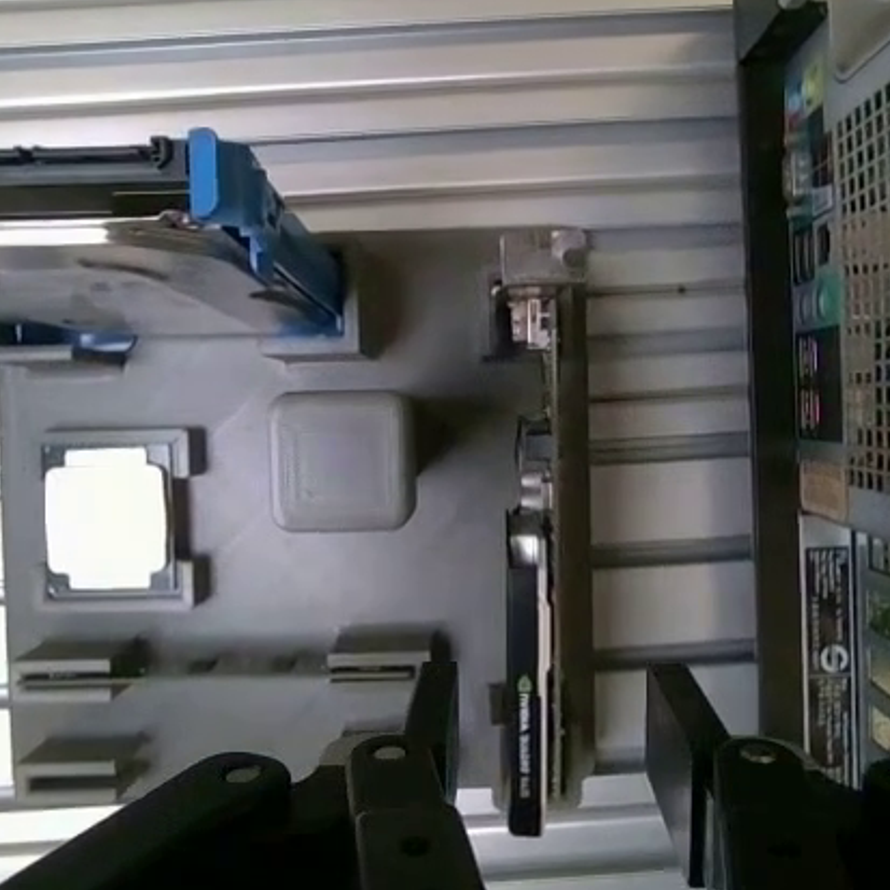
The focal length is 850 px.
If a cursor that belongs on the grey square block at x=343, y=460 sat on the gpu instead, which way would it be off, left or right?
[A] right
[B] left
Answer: A
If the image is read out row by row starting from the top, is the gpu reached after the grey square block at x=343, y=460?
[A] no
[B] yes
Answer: B
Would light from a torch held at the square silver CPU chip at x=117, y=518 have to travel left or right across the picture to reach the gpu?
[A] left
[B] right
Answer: B
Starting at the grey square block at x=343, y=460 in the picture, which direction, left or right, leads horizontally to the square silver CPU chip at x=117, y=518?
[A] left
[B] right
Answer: A
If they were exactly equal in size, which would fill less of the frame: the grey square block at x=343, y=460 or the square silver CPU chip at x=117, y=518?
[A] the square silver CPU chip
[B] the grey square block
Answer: A
